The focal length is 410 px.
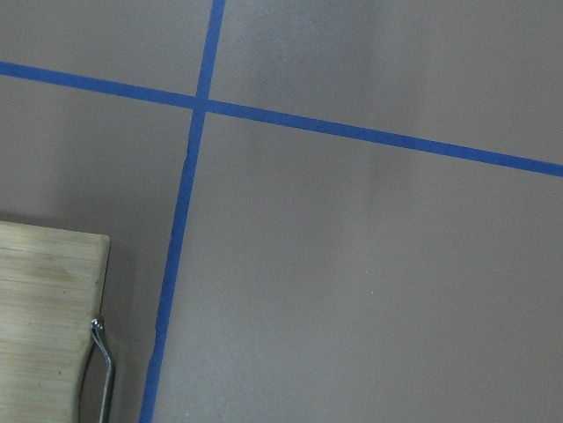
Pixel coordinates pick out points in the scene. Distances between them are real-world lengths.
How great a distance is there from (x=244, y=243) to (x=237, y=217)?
22mm

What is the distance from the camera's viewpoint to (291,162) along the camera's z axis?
1.090 feet

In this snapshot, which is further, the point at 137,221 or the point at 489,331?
the point at 489,331

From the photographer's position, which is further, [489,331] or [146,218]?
[489,331]

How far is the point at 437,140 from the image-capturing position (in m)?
0.34

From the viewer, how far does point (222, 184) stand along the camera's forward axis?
32.7cm

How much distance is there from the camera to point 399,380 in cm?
33.6

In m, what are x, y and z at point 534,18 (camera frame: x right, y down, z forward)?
(0.219, -0.167, 0.352)

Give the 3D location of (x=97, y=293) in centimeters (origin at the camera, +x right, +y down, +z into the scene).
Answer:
(-13.8, 6.2, 30.3)

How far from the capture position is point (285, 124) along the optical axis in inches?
13.08

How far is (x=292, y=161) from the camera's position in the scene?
1.090 ft

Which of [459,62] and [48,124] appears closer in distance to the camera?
[48,124]

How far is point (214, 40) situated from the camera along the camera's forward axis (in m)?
0.33

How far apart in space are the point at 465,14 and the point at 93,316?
0.39m

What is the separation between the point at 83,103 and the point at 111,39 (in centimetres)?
5.6

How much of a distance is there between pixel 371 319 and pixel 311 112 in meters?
0.18

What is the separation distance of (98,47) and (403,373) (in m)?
0.36

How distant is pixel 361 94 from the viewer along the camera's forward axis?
33.8 cm

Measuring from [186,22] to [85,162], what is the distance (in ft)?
0.45

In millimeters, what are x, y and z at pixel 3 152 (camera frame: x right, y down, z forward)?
(-217, -44, 314)

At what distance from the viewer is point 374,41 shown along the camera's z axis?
34.0 cm
